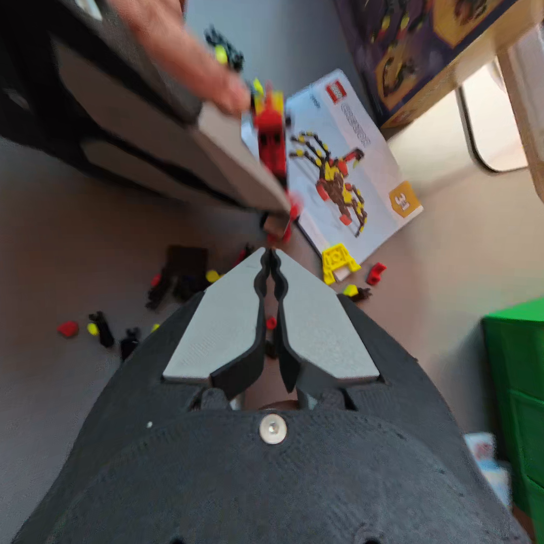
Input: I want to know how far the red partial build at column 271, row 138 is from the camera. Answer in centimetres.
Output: 13.9 centimetres
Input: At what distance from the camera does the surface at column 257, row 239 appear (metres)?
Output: 0.165 metres
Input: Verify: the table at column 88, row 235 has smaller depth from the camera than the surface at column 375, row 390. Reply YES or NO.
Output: NO
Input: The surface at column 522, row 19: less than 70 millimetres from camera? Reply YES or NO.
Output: NO
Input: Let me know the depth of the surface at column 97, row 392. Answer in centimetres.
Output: 13.7 centimetres
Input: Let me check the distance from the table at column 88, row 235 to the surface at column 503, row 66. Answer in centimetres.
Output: 29.5 centimetres
